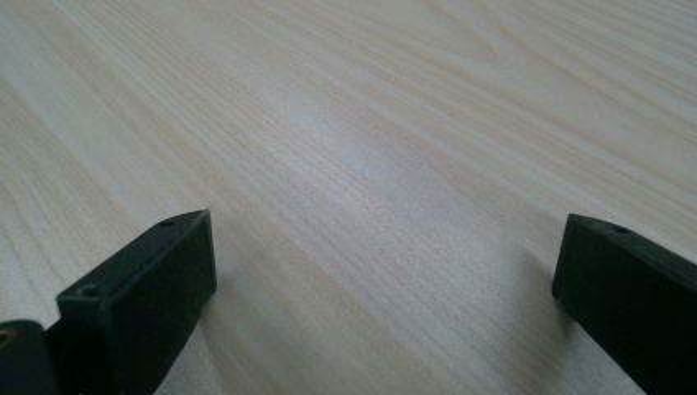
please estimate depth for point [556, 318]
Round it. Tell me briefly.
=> Close to 0.09 meters.
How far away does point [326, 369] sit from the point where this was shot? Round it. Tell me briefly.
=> Looks like 0.09 meters.
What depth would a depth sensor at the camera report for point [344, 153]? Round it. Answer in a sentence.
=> It's 0.12 meters away.
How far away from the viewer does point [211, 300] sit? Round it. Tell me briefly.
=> 0.10 meters from the camera.
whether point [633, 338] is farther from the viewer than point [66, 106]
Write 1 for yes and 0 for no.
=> 0
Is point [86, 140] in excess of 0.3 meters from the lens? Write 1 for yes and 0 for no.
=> 0
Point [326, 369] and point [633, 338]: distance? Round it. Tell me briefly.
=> Looks like 0.06 meters.
